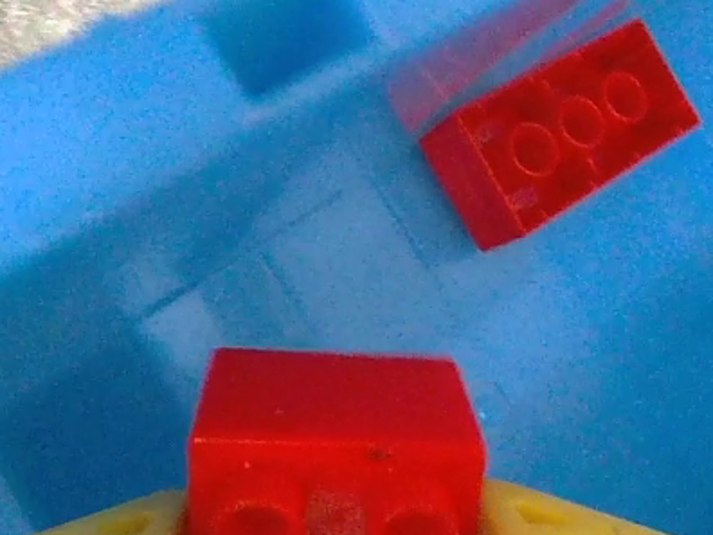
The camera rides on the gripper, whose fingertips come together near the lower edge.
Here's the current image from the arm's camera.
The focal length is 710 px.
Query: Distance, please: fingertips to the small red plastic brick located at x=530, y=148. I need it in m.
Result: The Euclidean distance from the gripper fingertips to the small red plastic brick located at x=530, y=148 is 0.103 m.
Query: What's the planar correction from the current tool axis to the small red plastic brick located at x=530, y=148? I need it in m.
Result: In the tool frame, pointing the fingers straight at the small red plastic brick located at x=530, y=148 calls for a shift of 0.047 m to the right and 0.024 m up.
